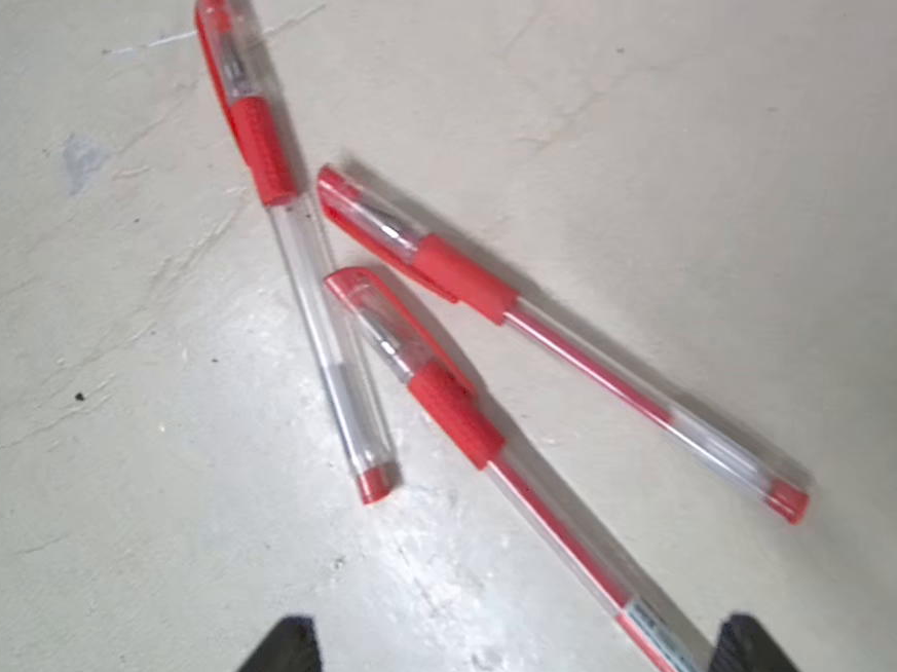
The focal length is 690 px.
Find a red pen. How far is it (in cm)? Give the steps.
Pixel: (386, 225)
Edge pixels: (317, 183), (805, 509)
Apparent span = sqrt((805 - 317)**2 + (509 - 183)**2) = 587 px
Actual span ~ 15.0 cm
Depth = focal length * actual span / apparent span = 690 * 15.0 / 587 = 17.6 cm
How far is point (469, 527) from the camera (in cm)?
19.1
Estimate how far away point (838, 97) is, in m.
0.173
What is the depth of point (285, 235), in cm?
20.7
